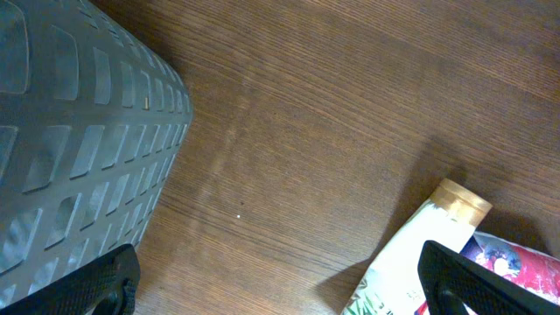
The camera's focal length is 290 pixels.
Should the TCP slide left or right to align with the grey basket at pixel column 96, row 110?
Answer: left
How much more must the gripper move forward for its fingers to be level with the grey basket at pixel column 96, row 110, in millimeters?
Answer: approx. 50 mm
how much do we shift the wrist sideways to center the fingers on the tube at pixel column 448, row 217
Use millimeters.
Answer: right: 160 mm
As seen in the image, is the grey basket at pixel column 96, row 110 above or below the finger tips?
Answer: above
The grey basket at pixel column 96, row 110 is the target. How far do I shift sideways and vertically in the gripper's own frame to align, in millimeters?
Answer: left: 81 mm and up: 36 mm
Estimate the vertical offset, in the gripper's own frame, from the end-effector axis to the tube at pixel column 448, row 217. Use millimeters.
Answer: down: 96 mm
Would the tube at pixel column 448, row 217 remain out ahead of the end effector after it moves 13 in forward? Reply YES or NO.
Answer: NO
